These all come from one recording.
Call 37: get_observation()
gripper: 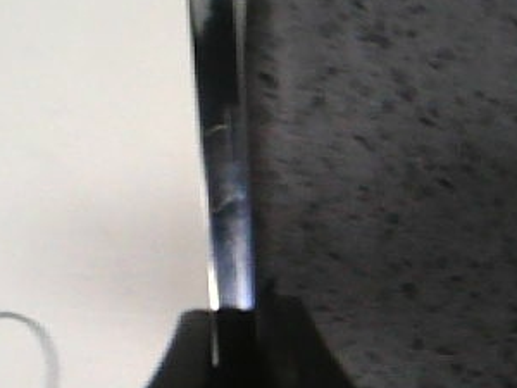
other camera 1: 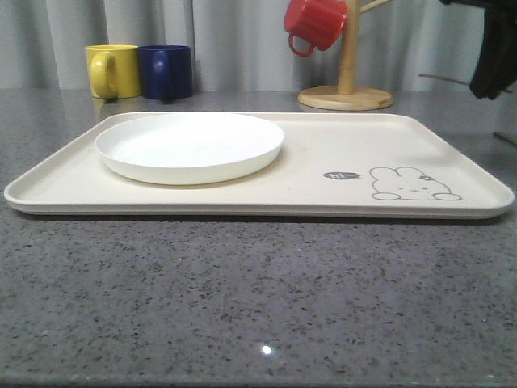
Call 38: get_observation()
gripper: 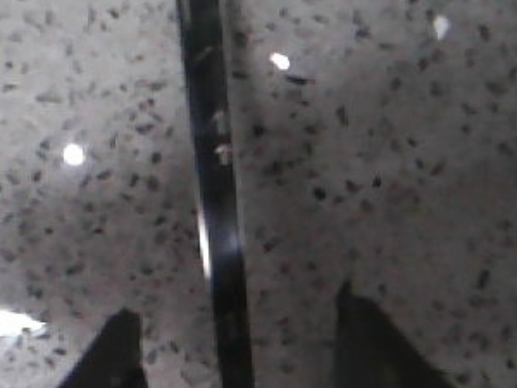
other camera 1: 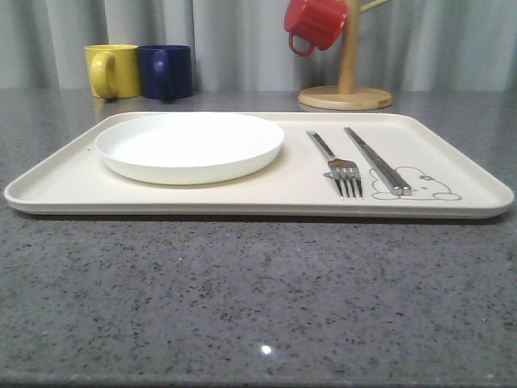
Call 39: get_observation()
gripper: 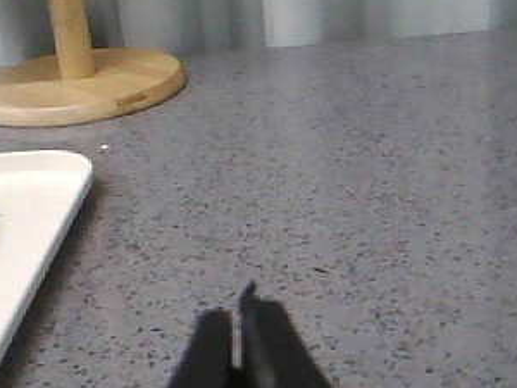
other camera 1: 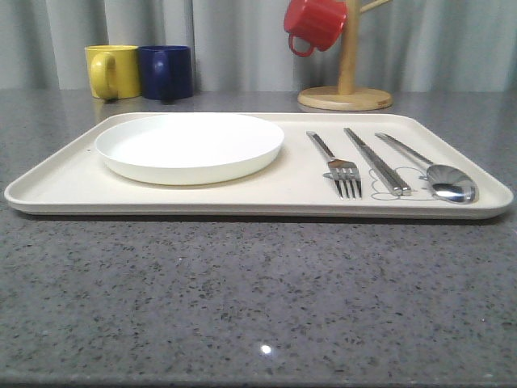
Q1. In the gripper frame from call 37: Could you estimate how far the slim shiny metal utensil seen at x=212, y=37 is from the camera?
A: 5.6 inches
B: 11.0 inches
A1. A

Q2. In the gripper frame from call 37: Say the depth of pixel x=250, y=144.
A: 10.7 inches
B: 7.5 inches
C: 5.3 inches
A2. B

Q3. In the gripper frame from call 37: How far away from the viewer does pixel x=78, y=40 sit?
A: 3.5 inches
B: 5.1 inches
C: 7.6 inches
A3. C

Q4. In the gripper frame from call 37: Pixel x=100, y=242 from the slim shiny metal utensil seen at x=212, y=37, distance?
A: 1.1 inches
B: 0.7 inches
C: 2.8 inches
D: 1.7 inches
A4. C

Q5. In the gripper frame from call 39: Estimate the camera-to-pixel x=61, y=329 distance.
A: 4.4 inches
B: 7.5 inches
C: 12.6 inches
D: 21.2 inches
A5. C

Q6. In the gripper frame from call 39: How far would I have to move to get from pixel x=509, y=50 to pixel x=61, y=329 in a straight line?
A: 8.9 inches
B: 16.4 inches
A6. B

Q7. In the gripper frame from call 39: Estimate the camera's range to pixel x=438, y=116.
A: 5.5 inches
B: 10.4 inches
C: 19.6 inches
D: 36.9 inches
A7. C

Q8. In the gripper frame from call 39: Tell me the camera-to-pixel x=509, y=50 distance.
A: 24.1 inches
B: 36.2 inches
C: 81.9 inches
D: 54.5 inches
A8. A

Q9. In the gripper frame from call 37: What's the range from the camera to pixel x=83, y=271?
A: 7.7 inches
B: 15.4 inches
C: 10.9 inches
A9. A

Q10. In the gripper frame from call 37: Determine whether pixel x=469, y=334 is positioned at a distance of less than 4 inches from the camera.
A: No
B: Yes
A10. A

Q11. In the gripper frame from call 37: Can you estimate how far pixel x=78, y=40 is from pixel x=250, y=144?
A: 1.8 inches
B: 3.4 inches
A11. A

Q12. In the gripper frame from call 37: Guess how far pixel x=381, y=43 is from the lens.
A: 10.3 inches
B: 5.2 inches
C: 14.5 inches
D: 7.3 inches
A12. D

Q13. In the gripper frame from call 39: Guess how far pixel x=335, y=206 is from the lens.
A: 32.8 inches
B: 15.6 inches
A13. B

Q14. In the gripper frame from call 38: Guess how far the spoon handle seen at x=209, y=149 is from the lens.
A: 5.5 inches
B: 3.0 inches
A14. A

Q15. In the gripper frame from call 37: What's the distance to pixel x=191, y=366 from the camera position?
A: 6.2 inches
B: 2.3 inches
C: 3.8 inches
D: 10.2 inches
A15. C

